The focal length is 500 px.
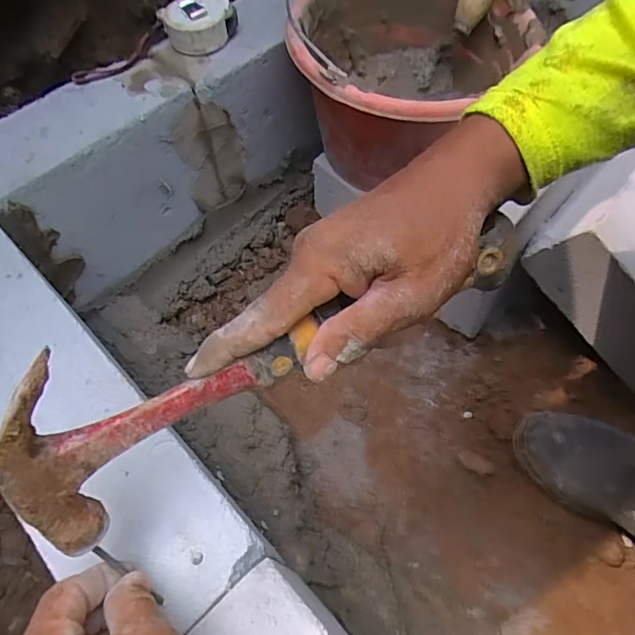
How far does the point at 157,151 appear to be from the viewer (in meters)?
0.517

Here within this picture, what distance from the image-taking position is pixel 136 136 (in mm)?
487

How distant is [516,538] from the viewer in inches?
20.05

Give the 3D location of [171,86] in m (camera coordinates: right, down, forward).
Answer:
(-0.147, -0.232, 0.498)

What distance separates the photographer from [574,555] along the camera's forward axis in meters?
0.497

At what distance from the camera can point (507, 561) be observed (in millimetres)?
501

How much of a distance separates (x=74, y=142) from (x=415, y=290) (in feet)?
1.290

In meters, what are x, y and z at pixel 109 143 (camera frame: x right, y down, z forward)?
(-0.198, -0.165, 0.472)

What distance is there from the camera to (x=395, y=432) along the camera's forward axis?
0.573 metres

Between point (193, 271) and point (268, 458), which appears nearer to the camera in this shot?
point (268, 458)

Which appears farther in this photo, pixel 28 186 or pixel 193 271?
pixel 193 271

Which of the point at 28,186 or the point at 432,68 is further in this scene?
the point at 432,68

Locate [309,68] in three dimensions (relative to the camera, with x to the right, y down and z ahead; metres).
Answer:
(-0.007, -0.228, 0.457)

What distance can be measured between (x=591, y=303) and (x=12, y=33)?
26.32 inches

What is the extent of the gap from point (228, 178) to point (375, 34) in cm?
24.7

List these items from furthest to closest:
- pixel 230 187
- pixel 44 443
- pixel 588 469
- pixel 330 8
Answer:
pixel 230 187 → pixel 330 8 → pixel 588 469 → pixel 44 443

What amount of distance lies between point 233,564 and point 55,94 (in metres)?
0.473

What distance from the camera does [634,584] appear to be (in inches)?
19.26

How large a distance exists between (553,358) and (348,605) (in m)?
0.373

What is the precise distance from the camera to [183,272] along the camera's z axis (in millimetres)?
637

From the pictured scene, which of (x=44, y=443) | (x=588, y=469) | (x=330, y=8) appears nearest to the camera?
(x=44, y=443)

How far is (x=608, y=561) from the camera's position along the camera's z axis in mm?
496

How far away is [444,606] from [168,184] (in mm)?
514
